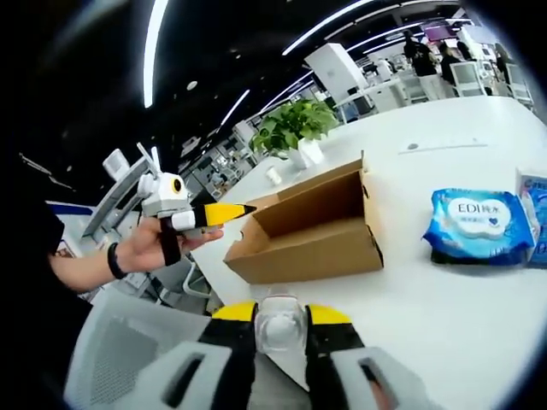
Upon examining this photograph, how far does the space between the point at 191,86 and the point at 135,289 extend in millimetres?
3267

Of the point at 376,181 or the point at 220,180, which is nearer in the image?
the point at 376,181

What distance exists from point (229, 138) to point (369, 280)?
6.129 m

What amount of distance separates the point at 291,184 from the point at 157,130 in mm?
3902

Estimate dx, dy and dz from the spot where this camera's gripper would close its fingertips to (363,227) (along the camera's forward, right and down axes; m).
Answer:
(0.062, 0.082, -0.047)

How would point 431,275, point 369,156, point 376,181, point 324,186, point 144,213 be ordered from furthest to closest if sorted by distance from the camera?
point 369,156
point 376,181
point 324,186
point 144,213
point 431,275

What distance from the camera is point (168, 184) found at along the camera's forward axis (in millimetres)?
237

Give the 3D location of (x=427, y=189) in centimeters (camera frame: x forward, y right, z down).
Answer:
(26.2, 28.4, -6.0)

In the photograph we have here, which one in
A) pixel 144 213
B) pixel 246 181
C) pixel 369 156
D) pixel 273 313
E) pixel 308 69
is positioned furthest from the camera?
pixel 308 69

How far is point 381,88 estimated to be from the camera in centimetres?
197.7

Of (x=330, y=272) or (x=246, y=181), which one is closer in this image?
(x=330, y=272)

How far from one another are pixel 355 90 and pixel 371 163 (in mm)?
5077

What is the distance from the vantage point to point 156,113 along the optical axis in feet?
7.601

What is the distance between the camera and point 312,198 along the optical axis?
1.210 feet

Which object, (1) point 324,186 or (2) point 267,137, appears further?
(2) point 267,137

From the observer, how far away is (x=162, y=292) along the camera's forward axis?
4.317 ft

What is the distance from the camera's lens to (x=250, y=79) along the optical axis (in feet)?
11.996

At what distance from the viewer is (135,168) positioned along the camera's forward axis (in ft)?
5.375

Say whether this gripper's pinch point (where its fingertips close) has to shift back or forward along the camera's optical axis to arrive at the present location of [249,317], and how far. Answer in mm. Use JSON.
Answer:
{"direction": "back", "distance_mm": 45}

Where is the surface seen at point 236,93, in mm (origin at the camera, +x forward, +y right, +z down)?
(3965, -1255, -3507)

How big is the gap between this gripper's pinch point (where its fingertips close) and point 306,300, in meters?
0.163

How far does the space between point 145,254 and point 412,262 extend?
15.37 inches

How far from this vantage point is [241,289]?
1.301ft

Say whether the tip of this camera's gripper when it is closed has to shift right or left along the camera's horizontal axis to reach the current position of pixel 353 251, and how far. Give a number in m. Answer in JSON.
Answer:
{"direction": "right", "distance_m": 0.082}

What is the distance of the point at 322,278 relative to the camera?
28.2 centimetres

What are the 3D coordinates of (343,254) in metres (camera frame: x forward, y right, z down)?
(0.228, 0.082, 0.045)

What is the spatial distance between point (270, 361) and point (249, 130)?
6.192m
